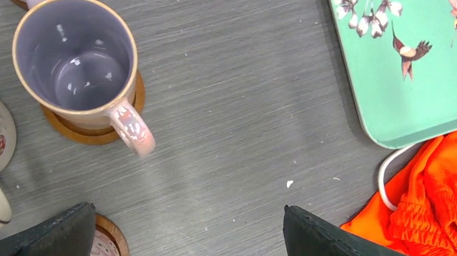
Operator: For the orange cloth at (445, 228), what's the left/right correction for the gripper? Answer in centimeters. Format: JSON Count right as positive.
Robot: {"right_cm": 28.9}
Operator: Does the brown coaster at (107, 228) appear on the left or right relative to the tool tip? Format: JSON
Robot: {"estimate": "left"}
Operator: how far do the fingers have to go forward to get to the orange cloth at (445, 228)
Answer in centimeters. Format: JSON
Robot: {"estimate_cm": 9.8}
